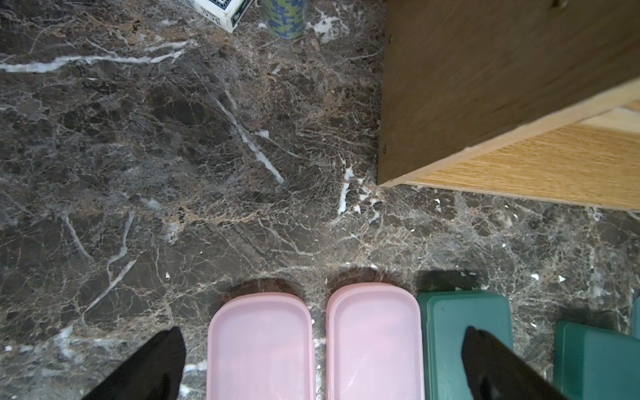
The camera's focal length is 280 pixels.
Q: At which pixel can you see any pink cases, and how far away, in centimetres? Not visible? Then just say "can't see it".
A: column 259, row 367, 20.5 centimeters
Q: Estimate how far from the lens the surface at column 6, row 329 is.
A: Approximately 20.2 centimeters
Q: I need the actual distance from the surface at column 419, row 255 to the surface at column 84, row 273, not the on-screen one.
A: Approximately 26.1 centimeters
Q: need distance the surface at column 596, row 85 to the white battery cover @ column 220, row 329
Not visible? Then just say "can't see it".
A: can't see it
